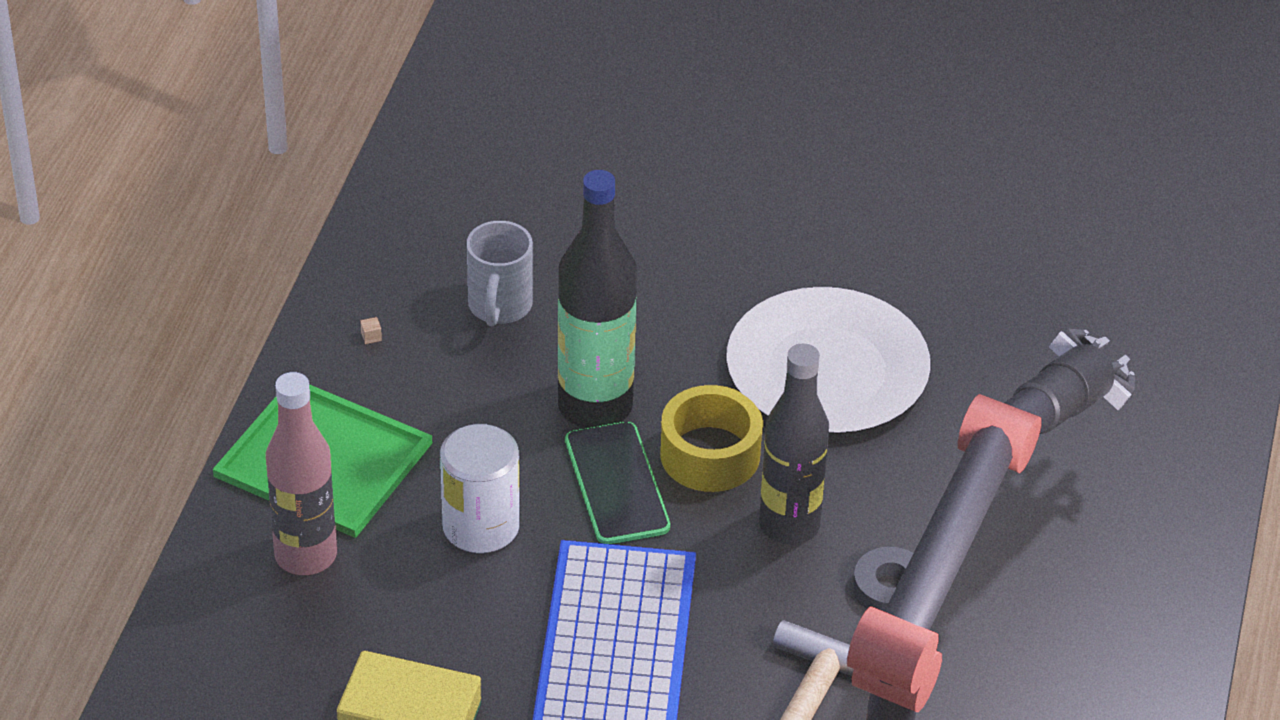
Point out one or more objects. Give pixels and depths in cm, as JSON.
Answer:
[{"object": "plate", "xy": [850, 345], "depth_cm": 326.9}]

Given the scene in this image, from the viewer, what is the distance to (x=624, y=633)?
297.6cm

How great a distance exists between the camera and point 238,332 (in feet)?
14.539

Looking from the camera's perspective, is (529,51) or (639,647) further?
(529,51)

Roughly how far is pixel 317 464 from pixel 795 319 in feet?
1.933

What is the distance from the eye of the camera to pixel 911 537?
3091mm

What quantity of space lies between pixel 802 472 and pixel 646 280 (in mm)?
406

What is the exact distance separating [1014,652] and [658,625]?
1.102 ft

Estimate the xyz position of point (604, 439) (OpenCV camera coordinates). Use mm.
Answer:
(-35, 79, 3162)

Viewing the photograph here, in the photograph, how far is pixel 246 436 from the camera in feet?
10.338

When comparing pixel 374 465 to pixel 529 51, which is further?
pixel 529 51

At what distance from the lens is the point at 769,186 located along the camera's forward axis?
3443 mm

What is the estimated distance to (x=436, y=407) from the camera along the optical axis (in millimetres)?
3200

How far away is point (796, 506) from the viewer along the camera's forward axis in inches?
119.76

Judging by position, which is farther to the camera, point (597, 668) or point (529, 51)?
point (529, 51)

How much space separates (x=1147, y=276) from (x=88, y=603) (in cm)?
149.3

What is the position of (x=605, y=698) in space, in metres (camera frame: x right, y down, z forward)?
(-0.032, 0.311, 2.923)

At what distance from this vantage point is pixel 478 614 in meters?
3.010
